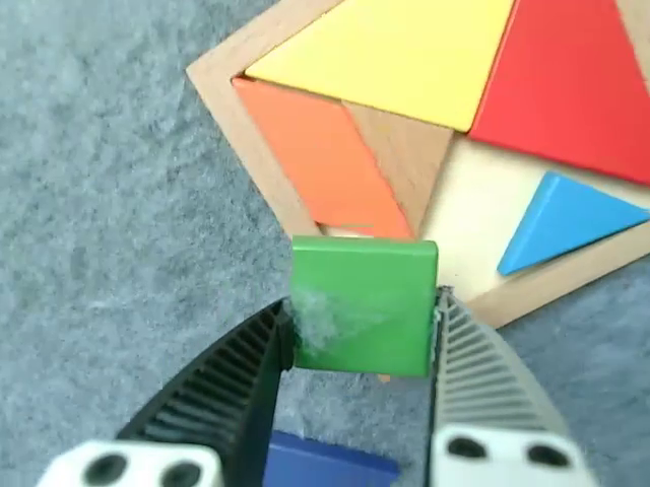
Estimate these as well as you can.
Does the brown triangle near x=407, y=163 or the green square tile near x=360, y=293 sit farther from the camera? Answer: brown triangle
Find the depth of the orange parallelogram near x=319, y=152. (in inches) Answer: 5.6
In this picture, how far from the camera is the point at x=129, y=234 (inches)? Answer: 6.4
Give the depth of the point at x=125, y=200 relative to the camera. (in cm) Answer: 15.9
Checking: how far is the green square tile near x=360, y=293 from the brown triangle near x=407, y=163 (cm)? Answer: 4.7
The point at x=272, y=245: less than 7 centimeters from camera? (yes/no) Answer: no
